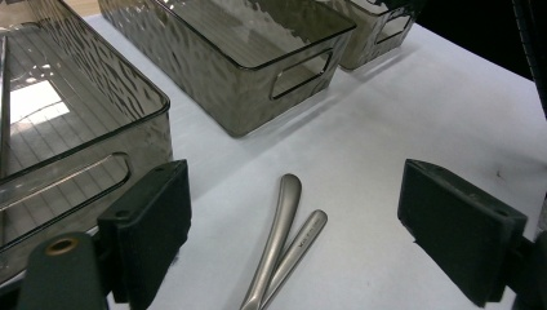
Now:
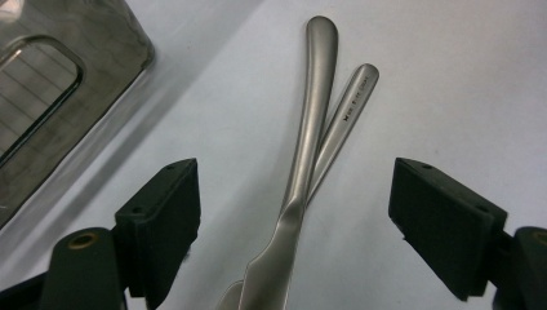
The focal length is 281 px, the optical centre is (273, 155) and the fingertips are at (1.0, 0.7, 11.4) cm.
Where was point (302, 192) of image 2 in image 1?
[260, 296]
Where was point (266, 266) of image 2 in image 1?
out of view
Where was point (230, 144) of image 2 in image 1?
[211, 249]
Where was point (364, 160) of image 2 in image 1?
[312, 281]
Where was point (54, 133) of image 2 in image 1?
[84, 215]
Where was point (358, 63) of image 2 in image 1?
[313, 209]
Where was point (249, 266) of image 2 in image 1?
out of view
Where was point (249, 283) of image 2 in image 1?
out of view
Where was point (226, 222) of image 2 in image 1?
out of view
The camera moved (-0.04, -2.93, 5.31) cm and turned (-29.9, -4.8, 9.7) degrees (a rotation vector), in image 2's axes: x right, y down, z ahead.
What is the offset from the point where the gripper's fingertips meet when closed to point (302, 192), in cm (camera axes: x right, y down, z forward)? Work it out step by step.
Match in image 1: (260, 296)
Lens distortion: small
With the camera's turn undone = (260, 296) rotated by (29.9, 4.8, -9.7) degrees = (294, 138)
Parallax in y = 138 - 192 = -54 px
Pixels from centre = 138 - 155 = -17 px
Depth = (focal length × move down - pixels from centre × move ahead) / parallax = (281 × (-2.93) - (-17) × 5.31) / (-54) = (-823.33 - (-90.27)) / (-54) = -733.06 / (-54) = 13.6 cm
Right of the camera = (x - centre x) × depth / focal length = (302 - 273) × 13.6 / 281 = 1.4 cm
Down from the camera = (y - centre y) × depth / focal length = (192 - 155) × 13.6 / 281 = 1.8 cm
From the fingertips = (right, down, depth) - fingertips = (1.4, 1.8, 13.6) - (1.0, 0.7, 11.4) = (0.4, 1.1, 2.2) cm
Would the fingertips close on that exact spot? no
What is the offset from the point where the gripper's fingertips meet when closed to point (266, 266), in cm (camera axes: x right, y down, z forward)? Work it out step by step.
Match in image 1: out of view, so can't triangulate
Estimated depth ≈ 12.8 cm
Right of the camera = (x - centre x) × depth / focal length = (266 - 273) × 12.8 / 281 = -0.3 cm
Down from the camera = (y - centre y) × depth / focal length = (266 - 155) × 12.8 / 281 = 5.1 cm
From the fingertips = (right, down, depth) - fingertips = (-0.3, 5.1, 12.8) - (1.0, 0.7, 11.4) = (-1.3, 4.4, 1.4) cm
Would the fingertips close on that exact spot? no
